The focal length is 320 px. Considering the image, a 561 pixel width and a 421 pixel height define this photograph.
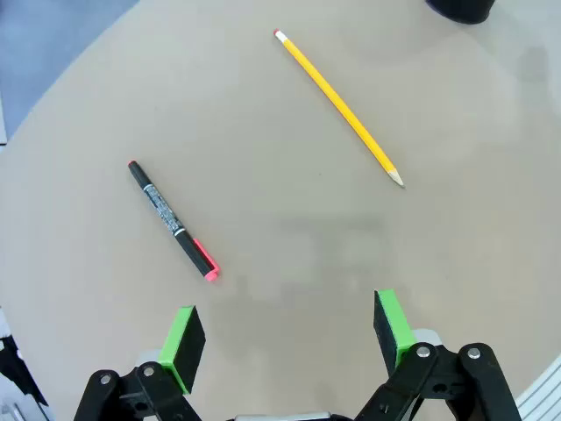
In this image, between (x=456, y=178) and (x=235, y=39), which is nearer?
(x=456, y=178)

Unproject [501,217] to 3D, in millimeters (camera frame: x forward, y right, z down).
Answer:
(226, 186, 1)

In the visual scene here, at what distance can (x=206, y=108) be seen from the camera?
0.276 m

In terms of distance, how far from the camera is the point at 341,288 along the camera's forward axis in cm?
24.2

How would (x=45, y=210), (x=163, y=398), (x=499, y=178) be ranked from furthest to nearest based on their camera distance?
(x=45, y=210) > (x=499, y=178) > (x=163, y=398)

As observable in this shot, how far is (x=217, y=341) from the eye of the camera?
9.97 inches

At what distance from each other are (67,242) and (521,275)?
446 mm

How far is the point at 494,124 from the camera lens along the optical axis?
0.766 ft

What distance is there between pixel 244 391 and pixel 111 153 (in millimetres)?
263

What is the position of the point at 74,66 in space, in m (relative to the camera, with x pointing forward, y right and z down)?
(0.318, -0.270, -0.195)

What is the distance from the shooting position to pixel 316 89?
262mm

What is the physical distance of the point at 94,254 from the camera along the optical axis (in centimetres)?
28.1

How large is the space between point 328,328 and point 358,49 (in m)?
0.245

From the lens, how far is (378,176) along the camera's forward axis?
0.247 metres

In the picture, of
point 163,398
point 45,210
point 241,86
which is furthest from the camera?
point 45,210

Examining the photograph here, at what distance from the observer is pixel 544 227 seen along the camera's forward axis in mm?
217

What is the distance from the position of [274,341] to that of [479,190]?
21.2 centimetres

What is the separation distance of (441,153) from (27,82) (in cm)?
54.1

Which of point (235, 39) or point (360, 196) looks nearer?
point (360, 196)

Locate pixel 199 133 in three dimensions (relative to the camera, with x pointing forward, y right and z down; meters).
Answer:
(0.275, -0.075, -0.074)

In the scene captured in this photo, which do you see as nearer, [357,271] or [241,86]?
[357,271]

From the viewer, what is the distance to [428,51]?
249 millimetres

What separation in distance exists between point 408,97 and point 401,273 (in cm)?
14.9
